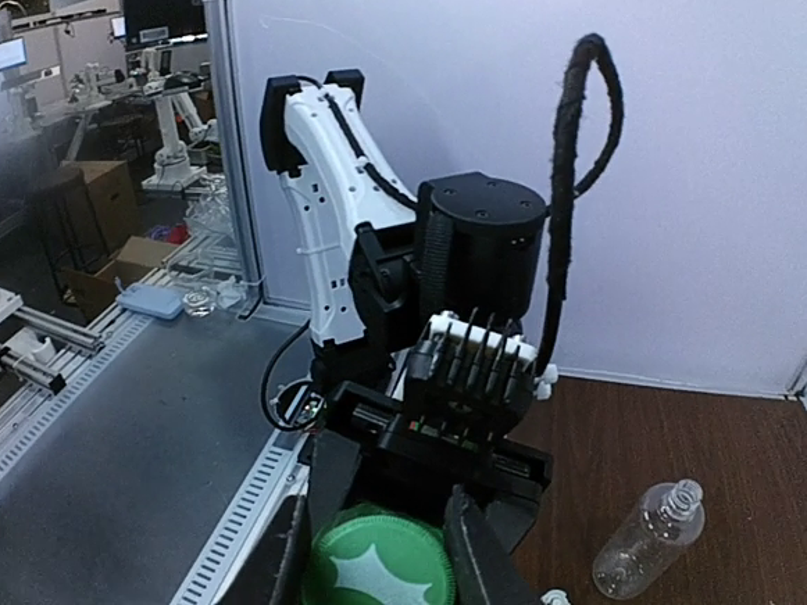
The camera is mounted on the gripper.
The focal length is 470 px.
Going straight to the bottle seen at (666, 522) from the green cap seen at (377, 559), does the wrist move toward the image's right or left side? right
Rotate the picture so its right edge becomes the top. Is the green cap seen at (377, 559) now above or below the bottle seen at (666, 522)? below
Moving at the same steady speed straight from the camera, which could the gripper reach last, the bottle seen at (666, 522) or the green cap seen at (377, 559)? the bottle
